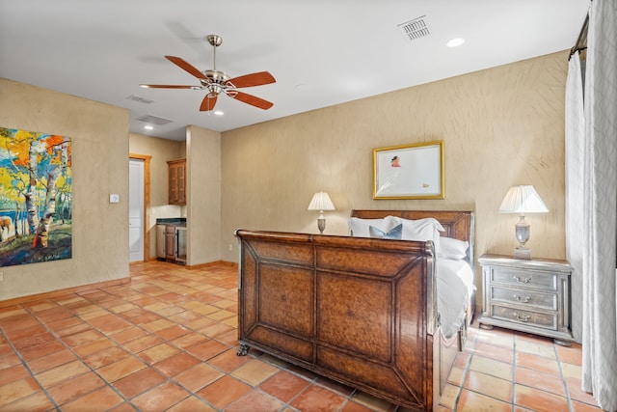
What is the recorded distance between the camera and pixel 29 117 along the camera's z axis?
3.92 metres

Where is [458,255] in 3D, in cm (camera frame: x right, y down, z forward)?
(156, 51, 310)

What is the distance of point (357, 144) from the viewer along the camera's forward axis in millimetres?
4430

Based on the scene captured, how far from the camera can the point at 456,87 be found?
360cm

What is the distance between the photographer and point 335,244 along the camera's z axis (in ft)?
6.40

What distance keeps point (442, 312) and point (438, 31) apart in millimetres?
2413

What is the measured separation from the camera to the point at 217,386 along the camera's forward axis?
6.80ft

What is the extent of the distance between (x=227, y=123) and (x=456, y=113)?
156 inches

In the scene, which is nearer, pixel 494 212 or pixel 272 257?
pixel 272 257

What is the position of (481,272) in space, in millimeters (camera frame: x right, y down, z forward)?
(2010, 773, 3449)

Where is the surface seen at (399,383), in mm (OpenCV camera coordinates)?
(531, 1034, 1731)

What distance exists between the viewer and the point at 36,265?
13.0 feet

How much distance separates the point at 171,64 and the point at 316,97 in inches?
77.2

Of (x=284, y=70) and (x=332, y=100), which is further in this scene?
(x=332, y=100)

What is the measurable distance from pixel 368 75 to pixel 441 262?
2.33m

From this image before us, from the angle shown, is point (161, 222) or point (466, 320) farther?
point (161, 222)

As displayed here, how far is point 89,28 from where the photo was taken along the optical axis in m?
2.63

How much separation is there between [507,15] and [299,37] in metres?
1.78

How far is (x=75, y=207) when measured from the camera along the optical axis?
432 centimetres

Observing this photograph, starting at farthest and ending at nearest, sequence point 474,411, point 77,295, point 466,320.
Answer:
point 77,295 > point 466,320 > point 474,411

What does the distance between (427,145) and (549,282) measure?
193 centimetres

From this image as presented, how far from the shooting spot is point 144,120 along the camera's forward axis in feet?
17.9

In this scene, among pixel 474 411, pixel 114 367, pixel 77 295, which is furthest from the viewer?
pixel 77 295
